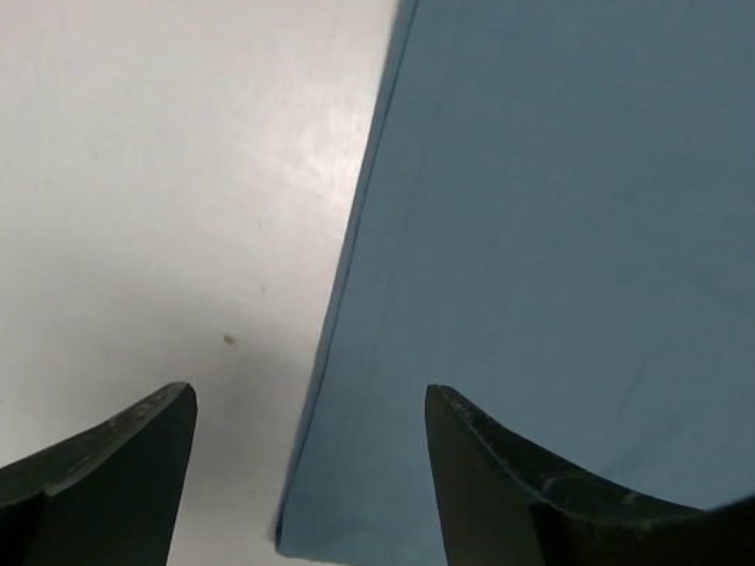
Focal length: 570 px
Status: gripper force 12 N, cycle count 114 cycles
Tell me the distance between the camera and the slate-blue t-shirt at x=569, y=243. (Unit: meters)
~0.277m
Would lining up on the slate-blue t-shirt at x=569, y=243 mean heading right? True or false?
true
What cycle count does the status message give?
114 cycles
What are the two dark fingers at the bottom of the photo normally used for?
Gripping and picking up objects
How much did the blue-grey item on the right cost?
Can't tell its price from the photo
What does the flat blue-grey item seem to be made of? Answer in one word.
Fabric
